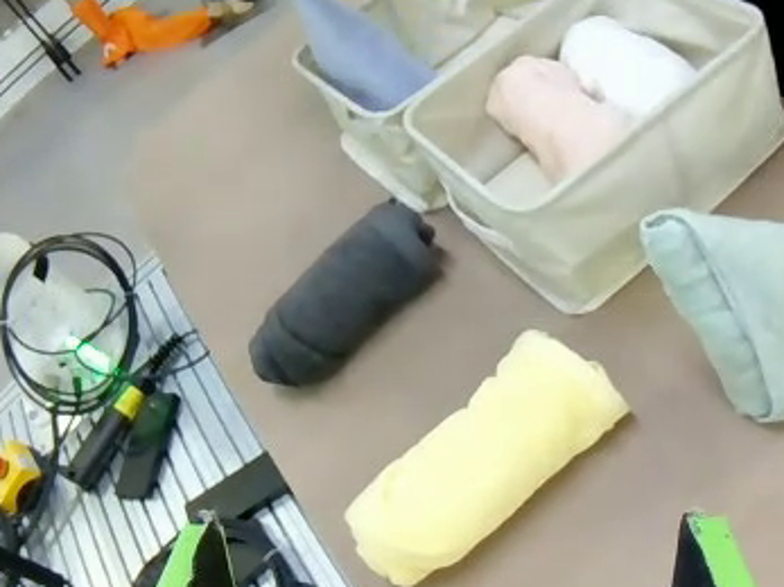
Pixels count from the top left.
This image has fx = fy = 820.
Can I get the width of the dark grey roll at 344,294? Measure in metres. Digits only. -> 0.090
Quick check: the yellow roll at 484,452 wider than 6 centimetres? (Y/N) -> Y
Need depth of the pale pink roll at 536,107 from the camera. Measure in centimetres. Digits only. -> 74.9
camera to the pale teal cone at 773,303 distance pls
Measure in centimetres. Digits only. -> 50.1
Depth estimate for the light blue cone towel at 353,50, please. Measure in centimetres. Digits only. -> 83.7
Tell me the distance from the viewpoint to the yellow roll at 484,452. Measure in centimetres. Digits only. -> 58.3
